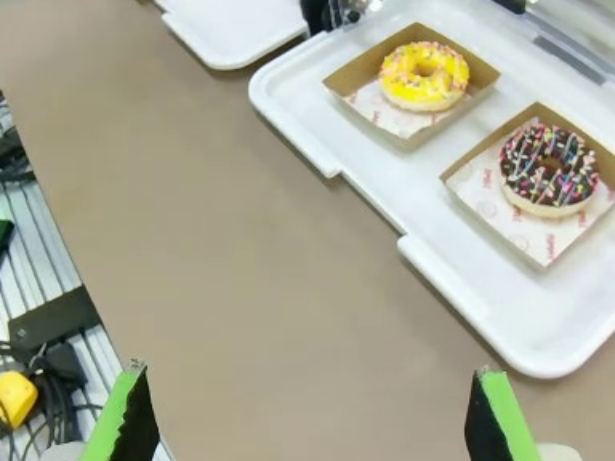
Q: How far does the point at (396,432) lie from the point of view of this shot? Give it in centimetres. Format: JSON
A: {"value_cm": 42.9}
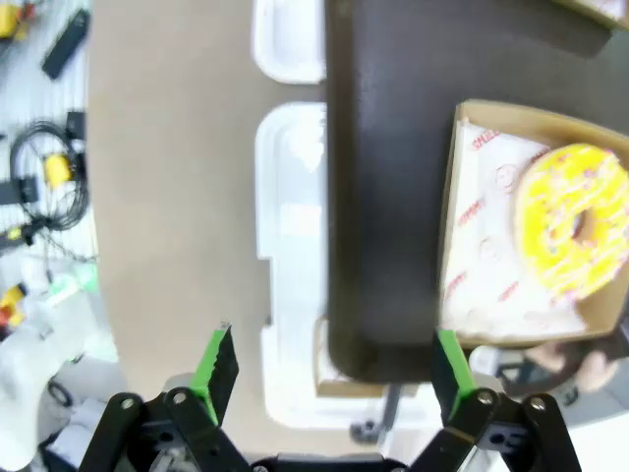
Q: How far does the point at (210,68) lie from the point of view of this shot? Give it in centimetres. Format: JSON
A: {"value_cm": 38.0}
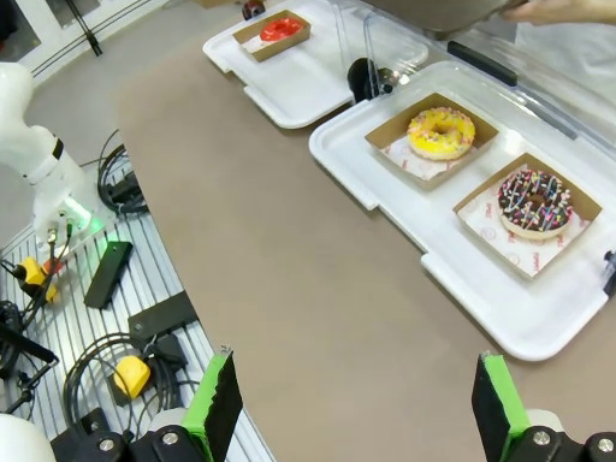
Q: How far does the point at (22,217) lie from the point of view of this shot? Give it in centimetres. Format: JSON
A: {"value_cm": 224.5}
